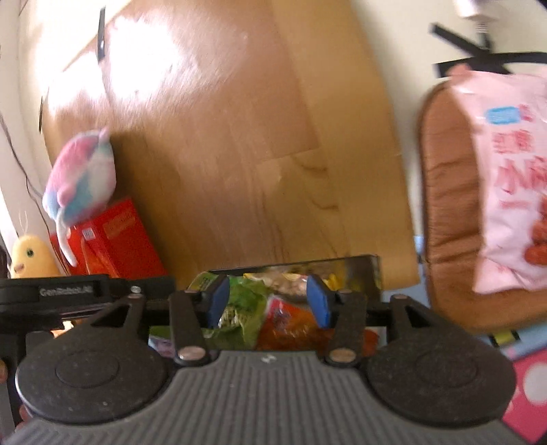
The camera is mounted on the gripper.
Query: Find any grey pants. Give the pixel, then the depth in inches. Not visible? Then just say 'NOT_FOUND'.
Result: NOT_FOUND
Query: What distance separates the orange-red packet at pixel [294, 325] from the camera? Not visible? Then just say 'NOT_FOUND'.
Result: 6.7 in
